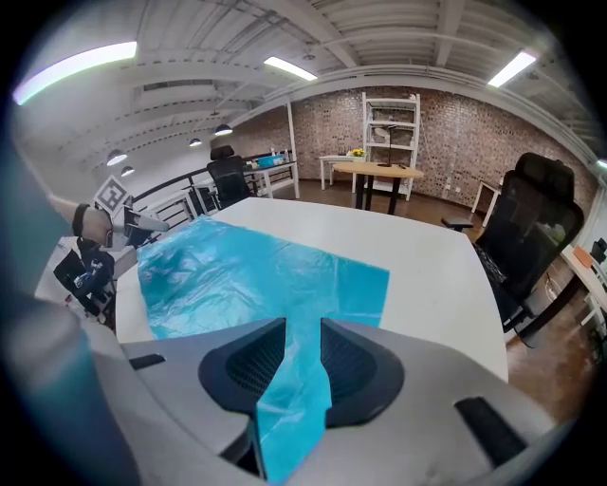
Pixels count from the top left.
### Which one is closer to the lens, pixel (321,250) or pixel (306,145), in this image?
pixel (321,250)

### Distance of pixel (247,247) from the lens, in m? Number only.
0.310

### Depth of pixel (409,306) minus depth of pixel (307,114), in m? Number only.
-2.850

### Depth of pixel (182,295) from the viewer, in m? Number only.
0.211

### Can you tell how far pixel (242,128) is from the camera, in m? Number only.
4.179

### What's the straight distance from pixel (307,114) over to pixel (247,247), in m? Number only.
4.409

